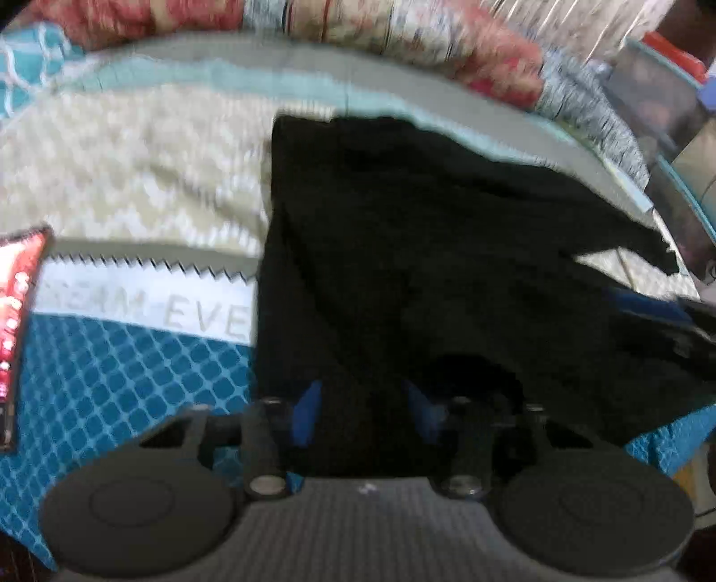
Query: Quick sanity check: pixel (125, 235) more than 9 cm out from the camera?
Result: yes
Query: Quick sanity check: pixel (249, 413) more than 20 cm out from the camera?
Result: no
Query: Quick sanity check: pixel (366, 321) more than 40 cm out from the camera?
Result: no
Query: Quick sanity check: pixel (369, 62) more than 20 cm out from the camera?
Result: yes
